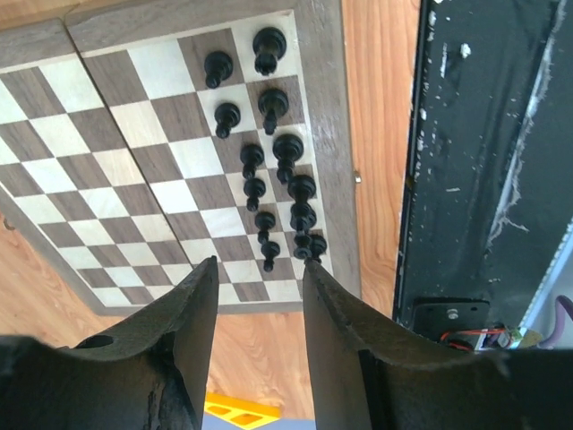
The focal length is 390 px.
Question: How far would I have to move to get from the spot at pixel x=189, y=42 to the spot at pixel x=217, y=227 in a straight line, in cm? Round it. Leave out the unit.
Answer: 14

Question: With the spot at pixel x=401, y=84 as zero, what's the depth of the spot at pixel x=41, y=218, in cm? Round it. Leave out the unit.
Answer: 7

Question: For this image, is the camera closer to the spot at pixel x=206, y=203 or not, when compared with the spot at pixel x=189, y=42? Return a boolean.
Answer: false

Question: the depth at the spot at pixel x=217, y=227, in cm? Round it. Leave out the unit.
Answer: 30

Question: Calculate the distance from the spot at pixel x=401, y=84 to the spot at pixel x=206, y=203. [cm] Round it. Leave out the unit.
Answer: 15

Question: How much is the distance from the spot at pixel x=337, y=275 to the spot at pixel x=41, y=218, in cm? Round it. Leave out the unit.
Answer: 25

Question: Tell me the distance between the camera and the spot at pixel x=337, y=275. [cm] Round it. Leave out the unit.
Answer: 34

